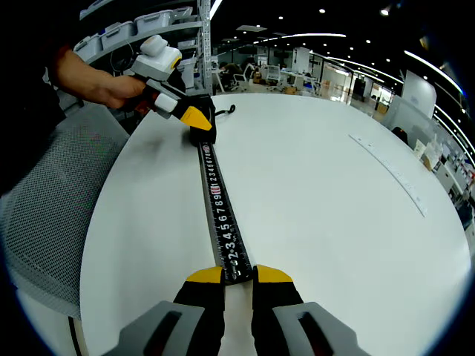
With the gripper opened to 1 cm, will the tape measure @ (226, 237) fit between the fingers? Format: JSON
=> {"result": false}
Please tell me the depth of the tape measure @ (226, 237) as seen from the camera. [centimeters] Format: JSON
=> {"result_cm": 13}
